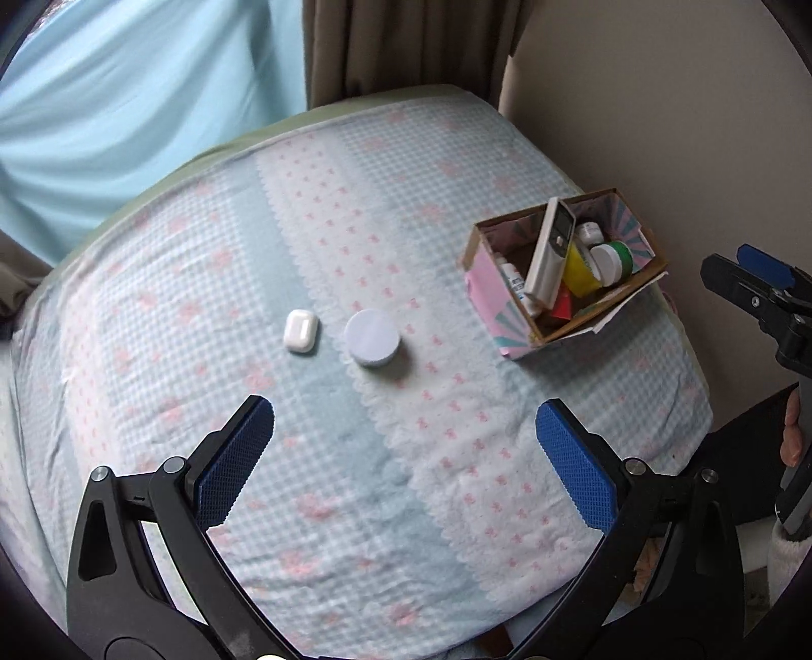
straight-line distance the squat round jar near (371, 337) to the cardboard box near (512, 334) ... 0.180 m
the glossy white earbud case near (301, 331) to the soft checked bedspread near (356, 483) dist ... 0.211 m
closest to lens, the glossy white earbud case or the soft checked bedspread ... The soft checked bedspread
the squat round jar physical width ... 0.069 m
